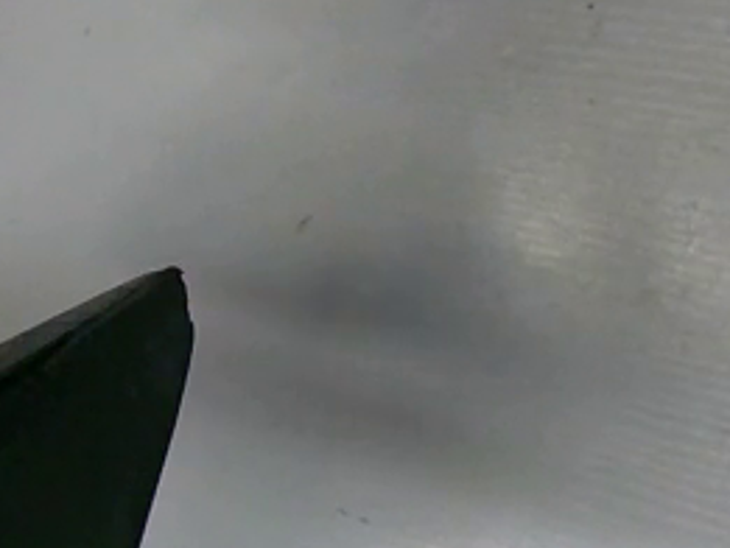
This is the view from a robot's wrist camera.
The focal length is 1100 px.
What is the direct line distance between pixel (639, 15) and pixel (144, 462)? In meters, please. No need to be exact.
0.20 m
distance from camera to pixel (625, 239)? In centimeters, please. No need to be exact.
28 cm
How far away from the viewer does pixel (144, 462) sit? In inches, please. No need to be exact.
6 in
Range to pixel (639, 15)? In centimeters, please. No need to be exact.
29 cm
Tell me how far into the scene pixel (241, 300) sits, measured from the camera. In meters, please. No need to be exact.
0.35 m
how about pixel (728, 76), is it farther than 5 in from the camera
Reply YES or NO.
YES
